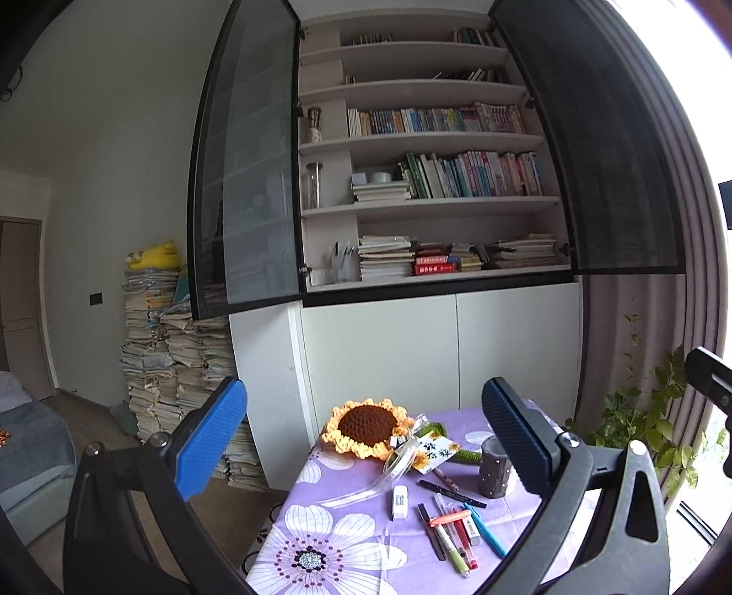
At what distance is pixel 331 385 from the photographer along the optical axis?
3.087 feet

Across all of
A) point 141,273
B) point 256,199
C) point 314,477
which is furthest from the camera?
point 141,273

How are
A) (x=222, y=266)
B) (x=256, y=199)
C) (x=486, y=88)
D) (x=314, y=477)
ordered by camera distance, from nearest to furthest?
1. (x=314, y=477)
2. (x=222, y=266)
3. (x=256, y=199)
4. (x=486, y=88)

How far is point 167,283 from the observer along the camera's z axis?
116.0cm

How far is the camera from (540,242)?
3.166 feet

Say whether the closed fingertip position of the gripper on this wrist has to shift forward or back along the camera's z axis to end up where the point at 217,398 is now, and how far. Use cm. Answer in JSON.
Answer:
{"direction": "back", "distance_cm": 3.9}

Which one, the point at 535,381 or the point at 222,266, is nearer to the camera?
the point at 222,266

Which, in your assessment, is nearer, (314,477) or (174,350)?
(314,477)

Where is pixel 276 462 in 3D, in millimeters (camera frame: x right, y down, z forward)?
(-353, 630, 920)

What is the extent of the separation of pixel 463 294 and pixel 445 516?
0.695 metres

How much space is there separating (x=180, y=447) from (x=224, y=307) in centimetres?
50.4

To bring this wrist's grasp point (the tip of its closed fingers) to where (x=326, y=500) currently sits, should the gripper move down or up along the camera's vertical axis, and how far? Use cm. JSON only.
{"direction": "down", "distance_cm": 32.0}

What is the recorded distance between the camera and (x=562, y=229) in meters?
0.891

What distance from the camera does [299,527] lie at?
327mm

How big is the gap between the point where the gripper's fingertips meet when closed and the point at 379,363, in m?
0.812

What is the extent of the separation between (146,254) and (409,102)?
141.8cm

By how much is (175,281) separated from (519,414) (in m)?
1.557

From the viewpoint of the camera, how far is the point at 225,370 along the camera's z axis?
0.989 m

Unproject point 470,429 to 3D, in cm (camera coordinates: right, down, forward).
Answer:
(24.8, 31.5, 59.7)

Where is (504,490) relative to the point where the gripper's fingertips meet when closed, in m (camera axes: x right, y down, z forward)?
(0.227, 0.280, 0.214)

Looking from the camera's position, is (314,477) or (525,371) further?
(525,371)

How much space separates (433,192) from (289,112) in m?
0.654

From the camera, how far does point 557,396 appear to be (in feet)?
2.903

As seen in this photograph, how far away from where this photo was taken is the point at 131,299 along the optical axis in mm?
1036

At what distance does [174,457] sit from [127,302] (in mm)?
1517

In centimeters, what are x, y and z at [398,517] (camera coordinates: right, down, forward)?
(4.8, 33.9, 33.9)

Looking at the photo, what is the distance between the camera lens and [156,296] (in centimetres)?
110.3
